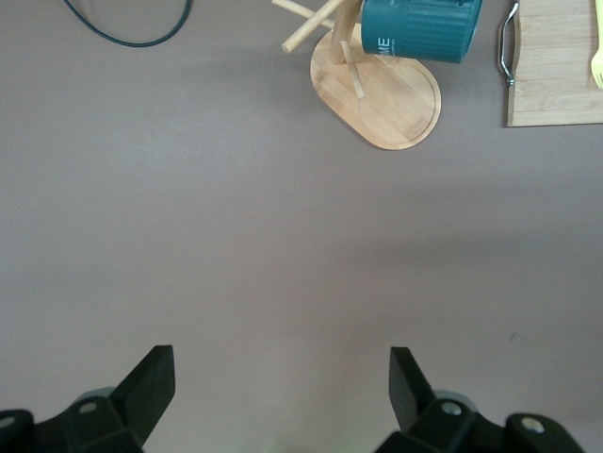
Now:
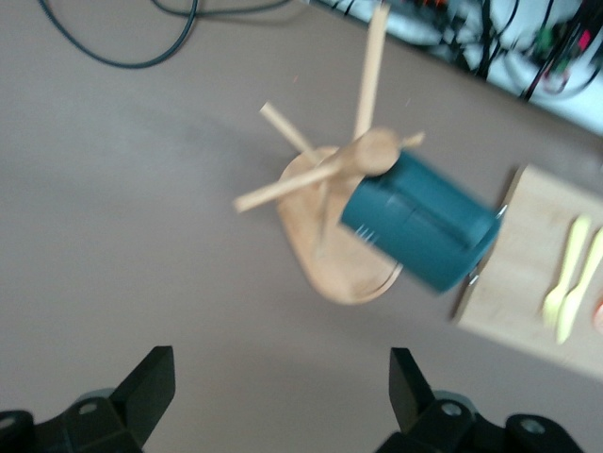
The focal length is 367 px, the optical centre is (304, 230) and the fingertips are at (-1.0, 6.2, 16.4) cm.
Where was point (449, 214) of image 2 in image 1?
out of view
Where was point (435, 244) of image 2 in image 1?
[437, 17]
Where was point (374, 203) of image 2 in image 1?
[380, 10]
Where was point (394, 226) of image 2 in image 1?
[401, 22]
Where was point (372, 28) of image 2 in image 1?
out of view
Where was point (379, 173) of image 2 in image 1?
out of view
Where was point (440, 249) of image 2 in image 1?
[442, 19]
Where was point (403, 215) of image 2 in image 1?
[405, 7]
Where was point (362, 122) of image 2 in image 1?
out of view
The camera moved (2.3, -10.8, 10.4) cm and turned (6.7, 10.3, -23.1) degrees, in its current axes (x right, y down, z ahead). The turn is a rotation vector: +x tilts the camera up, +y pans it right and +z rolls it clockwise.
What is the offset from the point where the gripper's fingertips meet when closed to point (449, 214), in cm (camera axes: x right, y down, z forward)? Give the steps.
Same point in image 1: out of view, so can't triangulate
Depth by eye ≈ 23.8 cm
Right of the camera = (x − centre x) × depth ÷ focal length = (449 − 304) × 23.8 ÷ 367 = 9.4 cm
Down from the camera = (y − centre y) × depth ÷ focal length = (214 − 230) × 23.8 ÷ 367 = -1.0 cm
From the fingertips = (right, down, depth) − fingertips = (9.4, -1.0, 23.8) − (-1.0, 6.2, 16.4) = (10.4, -7.2, 7.4) cm
Between the fingers? no
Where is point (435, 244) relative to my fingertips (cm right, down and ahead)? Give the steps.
Same point in image 1: (437, 17)
Lens distortion: small
Corrected for the turn = (437, 17) rotated by (-6.7, -10.3, 23.1) degrees = (419, 129)
Disparity in y = 129 − 244 = -115 px
Pixels from centre = 129 − 230 = -101 px
Depth = (focal length × move down − pixels from centre × move ahead) ÷ disparity = (367 × (-10.8) − (-101) × 10.4) ÷ (-115) = (-3963.6 − (-1050.4)) ÷ (-115) = -2913.2 ÷ (-115) = 25.3 cm
Right of the camera = (x − centre x) × depth ÷ focal length = (435 − 304) × 25.3 ÷ 367 = 9.0 cm
Down from the camera = (y − centre y) × depth ÷ focal length = (244 − 230) × 25.3 ÷ 367 = 1.0 cm
From the fingertips = (right, down, depth) − fingertips = (9.0, 1.0, 25.3) − (-1.0, 6.2, 16.4) = (10.0, -5.2, 8.9) cm
Between the fingers? no
